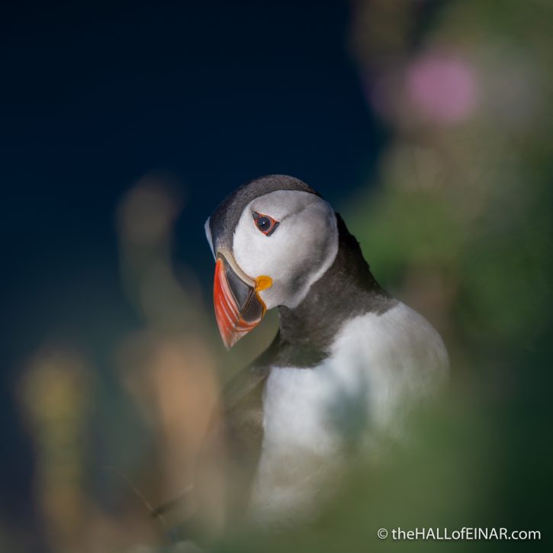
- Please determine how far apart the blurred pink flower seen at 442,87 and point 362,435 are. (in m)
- 0.118 m
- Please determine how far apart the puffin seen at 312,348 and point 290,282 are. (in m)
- 0.039 m
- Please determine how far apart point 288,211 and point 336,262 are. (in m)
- 0.043 m
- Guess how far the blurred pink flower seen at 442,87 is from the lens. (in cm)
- 30.8 cm
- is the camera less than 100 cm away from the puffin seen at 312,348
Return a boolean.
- True
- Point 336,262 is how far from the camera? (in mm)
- 518 mm
